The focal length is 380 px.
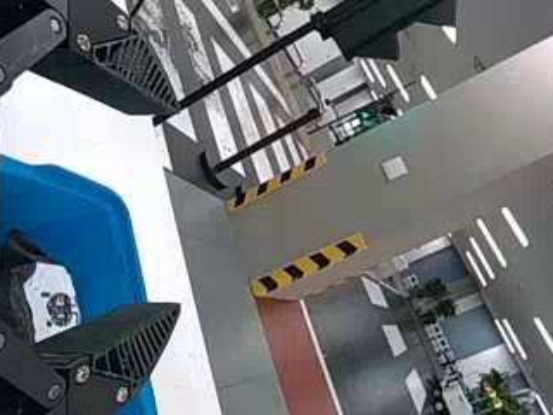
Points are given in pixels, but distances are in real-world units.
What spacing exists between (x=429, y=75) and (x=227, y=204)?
524.7cm

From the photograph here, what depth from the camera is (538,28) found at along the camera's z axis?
2.812 m

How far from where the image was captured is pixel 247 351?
2.085m

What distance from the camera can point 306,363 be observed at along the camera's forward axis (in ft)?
9.310

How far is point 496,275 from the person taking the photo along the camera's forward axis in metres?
8.296

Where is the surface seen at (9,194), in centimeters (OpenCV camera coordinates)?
(-19.5, -1.0, 29.3)

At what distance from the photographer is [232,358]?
1.922 metres

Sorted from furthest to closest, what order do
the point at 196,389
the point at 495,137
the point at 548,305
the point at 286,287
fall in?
the point at 548,305 → the point at 286,287 → the point at 495,137 → the point at 196,389

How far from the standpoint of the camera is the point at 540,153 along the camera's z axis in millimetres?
1958

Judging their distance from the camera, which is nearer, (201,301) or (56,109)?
(56,109)

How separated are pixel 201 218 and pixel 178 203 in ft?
0.674

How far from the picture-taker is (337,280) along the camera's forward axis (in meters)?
2.933

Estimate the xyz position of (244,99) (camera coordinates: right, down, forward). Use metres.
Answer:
(-0.385, -1.338, 4.690)

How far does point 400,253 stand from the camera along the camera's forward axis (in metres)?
2.759

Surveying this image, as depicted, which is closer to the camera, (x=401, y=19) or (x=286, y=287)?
(x=401, y=19)

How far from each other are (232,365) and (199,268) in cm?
52.2

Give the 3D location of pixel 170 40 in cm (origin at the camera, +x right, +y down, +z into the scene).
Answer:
(-91.4, -145.0, 333.4)

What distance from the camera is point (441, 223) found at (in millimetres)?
2424

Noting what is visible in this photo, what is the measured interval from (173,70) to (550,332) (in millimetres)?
7811

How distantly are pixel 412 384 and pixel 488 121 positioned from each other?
5.653 meters

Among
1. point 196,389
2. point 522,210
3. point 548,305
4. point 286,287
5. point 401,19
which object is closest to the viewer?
point 196,389

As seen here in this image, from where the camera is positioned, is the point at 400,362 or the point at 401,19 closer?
the point at 401,19

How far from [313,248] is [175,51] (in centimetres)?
218.0
